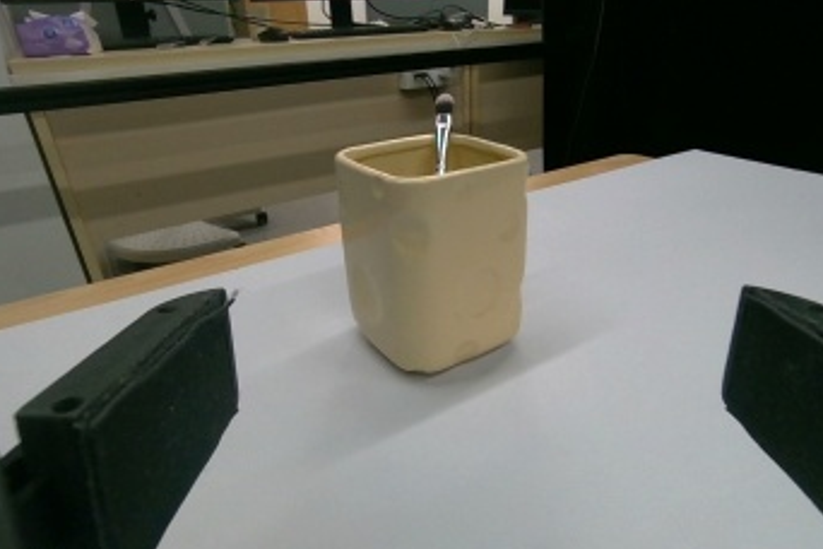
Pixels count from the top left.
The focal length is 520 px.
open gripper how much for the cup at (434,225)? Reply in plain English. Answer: The real-world width of the cup at (434,225) is close to 3.7in.
